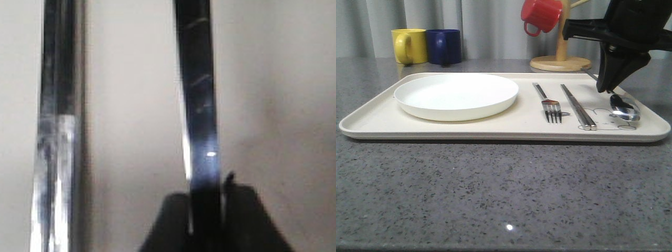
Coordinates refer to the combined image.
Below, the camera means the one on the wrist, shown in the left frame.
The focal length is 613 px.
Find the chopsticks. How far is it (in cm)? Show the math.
Pixel: (60, 34)
Opposite edges: (40, 86), (85, 88)
Apparent span = √((85 - 40)² + (88 - 86)²) = 45 px
Physical span ≈ 1.1 cm
Distance from the camera = focal length · physical span / apparent span = 613 · 1.1 / 45 = 15.0 cm
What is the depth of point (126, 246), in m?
0.150
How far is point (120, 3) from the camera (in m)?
0.152
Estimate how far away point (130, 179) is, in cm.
15.0
